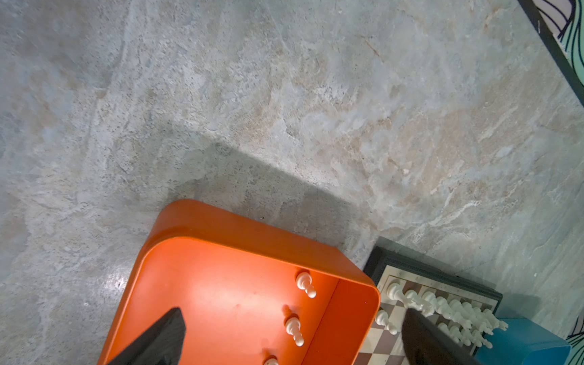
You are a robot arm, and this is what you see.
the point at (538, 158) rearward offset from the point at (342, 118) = 0.128 m
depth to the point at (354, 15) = 0.193 m
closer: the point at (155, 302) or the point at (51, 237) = the point at (51, 237)
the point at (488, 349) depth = 0.358 m
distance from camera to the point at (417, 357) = 0.081 m
